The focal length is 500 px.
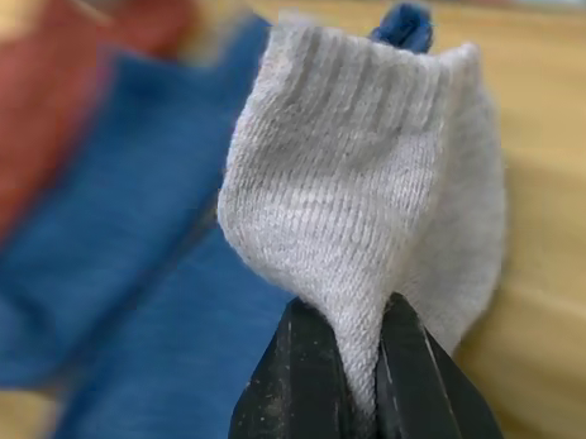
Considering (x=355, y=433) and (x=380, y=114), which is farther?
(x=380, y=114)

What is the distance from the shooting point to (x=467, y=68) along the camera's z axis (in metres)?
0.101

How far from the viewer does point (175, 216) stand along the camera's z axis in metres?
0.176

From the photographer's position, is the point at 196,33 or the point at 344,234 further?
the point at 196,33

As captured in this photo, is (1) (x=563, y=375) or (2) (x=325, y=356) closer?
(2) (x=325, y=356)

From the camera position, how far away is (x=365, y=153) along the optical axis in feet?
0.300

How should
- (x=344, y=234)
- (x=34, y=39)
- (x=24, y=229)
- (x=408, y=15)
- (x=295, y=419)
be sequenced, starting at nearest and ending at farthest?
(x=295, y=419) → (x=344, y=234) → (x=408, y=15) → (x=24, y=229) → (x=34, y=39)

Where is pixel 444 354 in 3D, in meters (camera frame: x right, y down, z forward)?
(0.022, 0.019, 0.069)

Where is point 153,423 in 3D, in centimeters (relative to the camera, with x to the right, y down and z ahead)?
(-3.9, 5.7, 13.4)

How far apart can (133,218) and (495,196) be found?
0.127 metres

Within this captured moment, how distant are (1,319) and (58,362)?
0.105ft

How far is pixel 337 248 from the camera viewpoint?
0.269 ft

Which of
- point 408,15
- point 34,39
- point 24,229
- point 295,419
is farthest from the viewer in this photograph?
point 34,39

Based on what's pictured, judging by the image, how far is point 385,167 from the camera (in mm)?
93

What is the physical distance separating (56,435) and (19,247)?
0.079 m

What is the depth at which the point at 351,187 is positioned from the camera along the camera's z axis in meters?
0.089

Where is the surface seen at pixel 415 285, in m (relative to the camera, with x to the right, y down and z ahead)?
(0.025, 0.014, 0.101)

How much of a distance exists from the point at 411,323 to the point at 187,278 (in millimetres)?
104

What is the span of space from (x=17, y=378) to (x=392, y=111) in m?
0.146

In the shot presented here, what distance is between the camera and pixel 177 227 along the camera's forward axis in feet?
0.569

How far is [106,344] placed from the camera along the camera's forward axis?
0.525 ft

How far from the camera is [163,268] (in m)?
0.168
